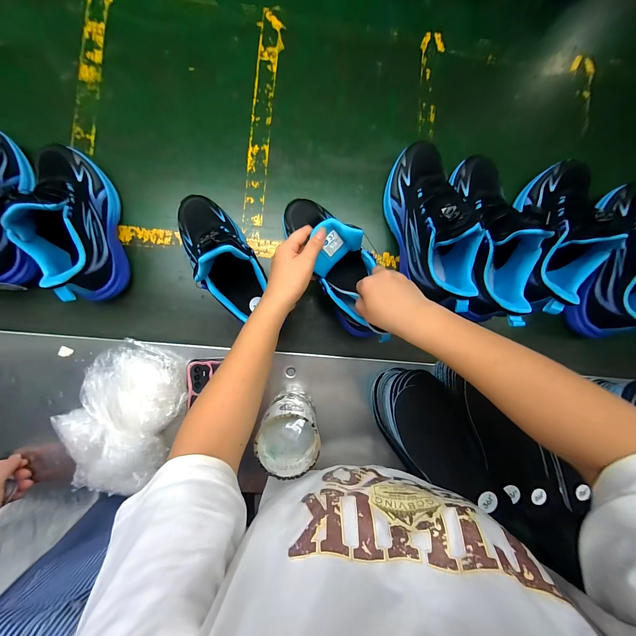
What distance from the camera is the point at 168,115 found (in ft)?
1.615

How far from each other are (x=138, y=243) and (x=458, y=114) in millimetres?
649

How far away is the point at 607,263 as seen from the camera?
466 mm

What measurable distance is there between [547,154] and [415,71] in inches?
12.03

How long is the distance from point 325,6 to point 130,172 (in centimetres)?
48.7

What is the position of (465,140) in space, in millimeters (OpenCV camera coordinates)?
(292, -351, 537)

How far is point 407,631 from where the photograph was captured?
0.519ft

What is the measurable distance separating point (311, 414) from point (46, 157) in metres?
0.563

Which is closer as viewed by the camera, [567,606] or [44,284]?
[567,606]

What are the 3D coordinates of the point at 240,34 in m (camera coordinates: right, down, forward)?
(-0.142, -0.523, 0.501)

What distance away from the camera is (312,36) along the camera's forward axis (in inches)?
19.94

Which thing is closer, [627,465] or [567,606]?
[567,606]

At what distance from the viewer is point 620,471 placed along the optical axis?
7.19 inches

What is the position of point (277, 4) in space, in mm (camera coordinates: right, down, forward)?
(-76, -584, 507)

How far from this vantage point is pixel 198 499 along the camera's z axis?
0.220m

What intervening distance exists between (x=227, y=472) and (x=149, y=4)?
79.2cm

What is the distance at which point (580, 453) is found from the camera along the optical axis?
207mm

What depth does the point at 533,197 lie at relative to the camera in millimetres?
487

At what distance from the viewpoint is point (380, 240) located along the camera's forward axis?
1.650 feet

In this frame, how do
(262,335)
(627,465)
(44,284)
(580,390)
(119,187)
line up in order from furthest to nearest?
(119,187)
(44,284)
(262,335)
(580,390)
(627,465)

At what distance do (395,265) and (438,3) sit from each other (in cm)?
56.1

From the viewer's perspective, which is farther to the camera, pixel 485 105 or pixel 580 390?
pixel 485 105

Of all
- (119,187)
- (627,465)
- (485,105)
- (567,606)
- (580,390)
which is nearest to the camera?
(567,606)
